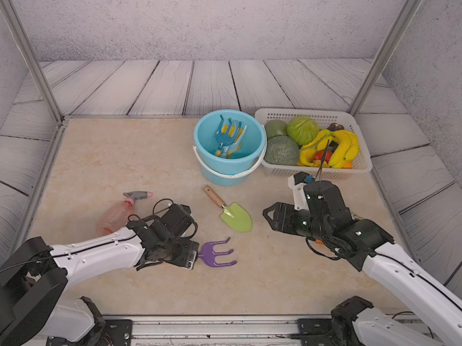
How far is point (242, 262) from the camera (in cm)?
86.8
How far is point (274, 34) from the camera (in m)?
1.01
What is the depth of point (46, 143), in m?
1.20
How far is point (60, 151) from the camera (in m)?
1.15
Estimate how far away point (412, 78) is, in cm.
93.8
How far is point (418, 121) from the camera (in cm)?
91.5
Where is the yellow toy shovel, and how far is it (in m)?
(239, 139), 1.004 m
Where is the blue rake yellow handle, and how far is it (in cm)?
(230, 131), 101.3 cm
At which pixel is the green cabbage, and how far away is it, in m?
(302, 130), 0.999 m
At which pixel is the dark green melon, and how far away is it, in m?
(280, 150), 0.973 m
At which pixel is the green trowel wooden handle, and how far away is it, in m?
(235, 218), 0.948 m
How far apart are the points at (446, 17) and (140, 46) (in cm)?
86.9
